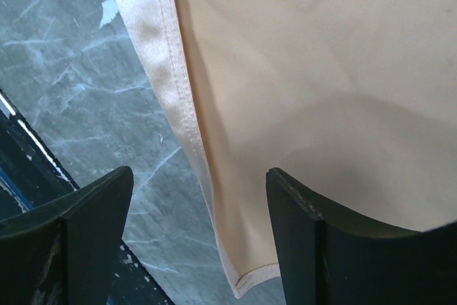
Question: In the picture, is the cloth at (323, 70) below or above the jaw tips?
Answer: above

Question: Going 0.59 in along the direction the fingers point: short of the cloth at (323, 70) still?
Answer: yep

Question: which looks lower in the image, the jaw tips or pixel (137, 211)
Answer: pixel (137, 211)

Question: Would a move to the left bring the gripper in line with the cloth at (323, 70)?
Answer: nope

